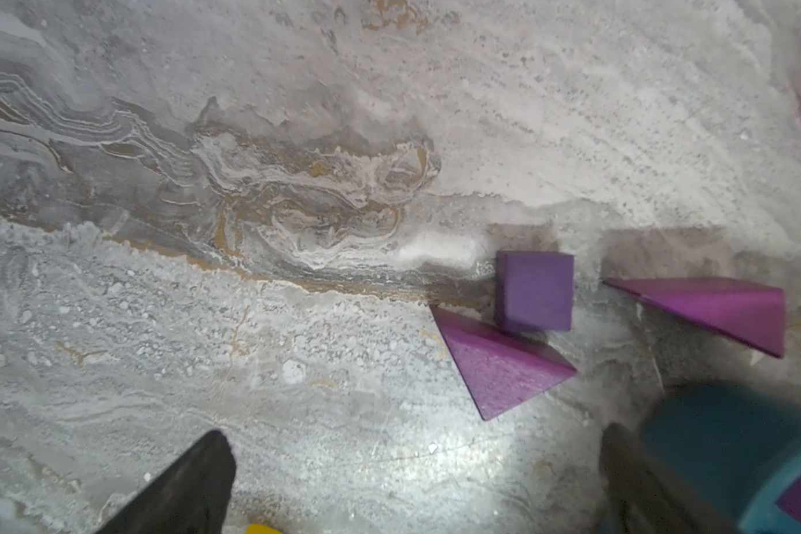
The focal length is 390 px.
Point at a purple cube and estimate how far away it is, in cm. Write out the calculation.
Pixel: (535, 280)
Opposite edges: (534, 331), (535, 252)
Span in the image = √((535 - 534)² + (331 - 252)²) = 79 px
True span ≈ 3.0 cm
Distance from the camera = focal length × true span / span in the image = 390 × 3.0 / 79 = 14.8 cm
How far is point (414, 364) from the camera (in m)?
0.17
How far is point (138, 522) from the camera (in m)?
0.07
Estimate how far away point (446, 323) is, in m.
0.15
